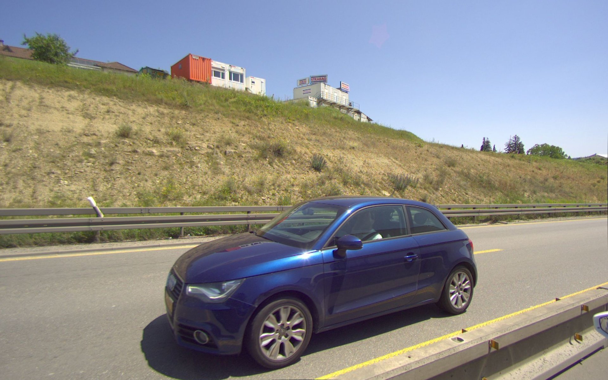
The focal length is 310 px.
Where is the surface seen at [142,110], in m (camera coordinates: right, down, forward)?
(-9.40, -4.53, 17.93)

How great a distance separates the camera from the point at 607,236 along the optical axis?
11.0 meters

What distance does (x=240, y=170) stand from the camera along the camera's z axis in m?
15.9

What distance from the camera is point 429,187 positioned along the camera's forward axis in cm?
2182

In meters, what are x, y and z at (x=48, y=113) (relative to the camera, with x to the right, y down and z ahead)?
(-12.28, -3.59, 14.84)

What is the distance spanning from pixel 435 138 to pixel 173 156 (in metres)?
27.7

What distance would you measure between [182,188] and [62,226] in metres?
6.05

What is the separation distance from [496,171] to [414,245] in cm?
3215

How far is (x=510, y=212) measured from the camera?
1785cm

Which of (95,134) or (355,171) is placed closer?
(95,134)

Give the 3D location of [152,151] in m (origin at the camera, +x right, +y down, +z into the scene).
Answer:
(-7.38, -1.86, 14.92)

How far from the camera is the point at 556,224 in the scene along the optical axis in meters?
14.6

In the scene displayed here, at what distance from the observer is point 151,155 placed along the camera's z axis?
582 inches

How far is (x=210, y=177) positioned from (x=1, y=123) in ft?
28.9

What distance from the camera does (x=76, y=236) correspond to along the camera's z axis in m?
7.76

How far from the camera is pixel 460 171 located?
2681 cm

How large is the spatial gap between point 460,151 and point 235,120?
23.9 m

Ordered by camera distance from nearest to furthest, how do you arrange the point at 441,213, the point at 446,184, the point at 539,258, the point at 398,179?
1. the point at 441,213
2. the point at 539,258
3. the point at 398,179
4. the point at 446,184

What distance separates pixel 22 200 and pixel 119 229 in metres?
4.81

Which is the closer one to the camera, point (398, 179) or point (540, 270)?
point (540, 270)

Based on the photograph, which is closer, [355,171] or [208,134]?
[208,134]

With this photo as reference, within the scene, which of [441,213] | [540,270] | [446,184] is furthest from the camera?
[446,184]

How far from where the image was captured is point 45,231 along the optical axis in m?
7.69
